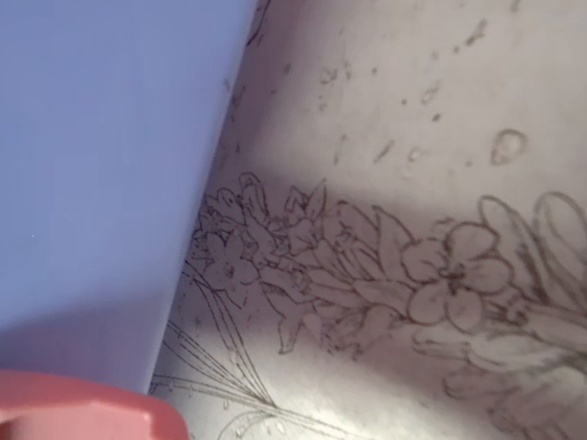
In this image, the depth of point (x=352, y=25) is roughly 0.126 m.
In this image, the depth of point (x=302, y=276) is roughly 0.135 m.
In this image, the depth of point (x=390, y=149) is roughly 0.123 m.
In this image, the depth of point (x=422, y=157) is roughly 0.119 m.
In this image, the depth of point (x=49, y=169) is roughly 0.072 m.
